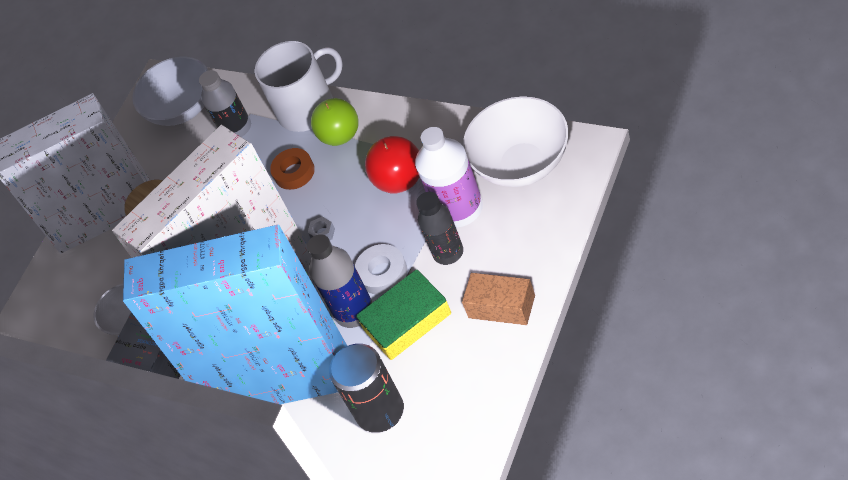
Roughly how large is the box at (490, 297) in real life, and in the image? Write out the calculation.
Physical span ≈ 8.9 cm
Edge pixels: (464, 294), (532, 302)
Apparent span = √((532 − 464)² + (302 − 294)²) = 68 px
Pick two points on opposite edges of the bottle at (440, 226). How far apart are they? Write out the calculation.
Physical span ≈ 4.4 cm
Edge pixels: (423, 234), (453, 222)
Apparent span = √((453 − 423)² + (234 − 222)²) = 32 px
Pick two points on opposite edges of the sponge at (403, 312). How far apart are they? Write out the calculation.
Physical span ≈ 7.5 cm
Edge pixels: (387, 292), (421, 336)
Apparent span = √((421 − 387)² + (336 − 292)²) = 56 px
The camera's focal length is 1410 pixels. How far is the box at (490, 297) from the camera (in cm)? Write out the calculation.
Distance = focal length × physical span / apparent span = 1410 × 8.9 / 68 = 184.5 cm
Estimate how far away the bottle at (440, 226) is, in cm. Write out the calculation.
Distance = focal length × physical span / apparent span = 1410 × 4.4 / 32 = 193.9 cm
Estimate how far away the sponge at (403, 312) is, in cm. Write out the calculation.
Distance = focal length × physical span / apparent span = 1410 × 7.5 / 56 = 188.8 cm
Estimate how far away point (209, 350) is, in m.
1.73
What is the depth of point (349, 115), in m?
2.04
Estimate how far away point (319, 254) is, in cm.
177.4
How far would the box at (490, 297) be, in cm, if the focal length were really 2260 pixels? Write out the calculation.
Distance = focal length × physical span / apparent span = 2260 × 8.9 / 68 = 295.8 cm
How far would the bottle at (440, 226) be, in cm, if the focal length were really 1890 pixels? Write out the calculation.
Distance = focal length × physical span / apparent span = 1890 × 4.4 / 32 = 259.9 cm
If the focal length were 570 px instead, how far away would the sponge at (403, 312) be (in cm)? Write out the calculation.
Distance = focal length × physical span / apparent span = 570 × 7.5 / 56 = 76.3 cm
